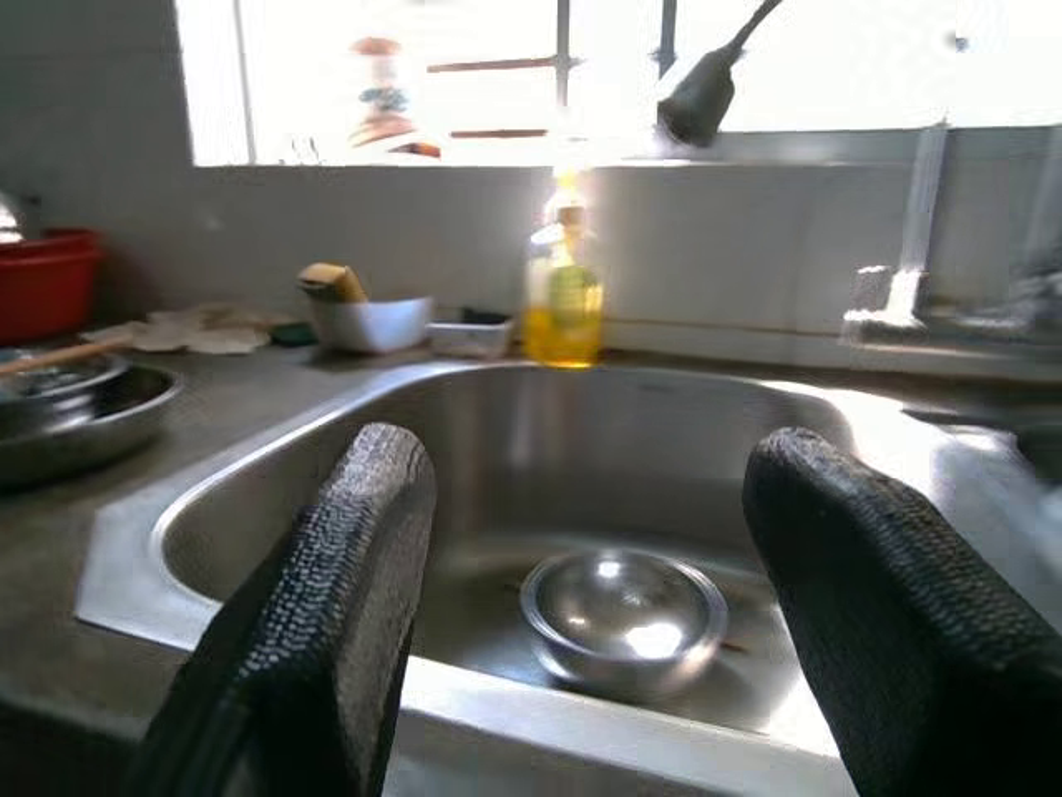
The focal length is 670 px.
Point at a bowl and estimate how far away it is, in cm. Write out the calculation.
Position in the image: (628, 623)
Edges: (521, 605), (720, 644)
Size in the image = √((720 − 521)² + (644 − 605)²) = 203 px
Physical size ≈ 14.8 cm
Distance from the camera = focal length × physical size / size in the image = 670 × 14.8 / 203 = 48.8 cm
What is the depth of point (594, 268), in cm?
64.7
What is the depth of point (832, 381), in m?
0.61
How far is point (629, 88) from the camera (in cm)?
72.0
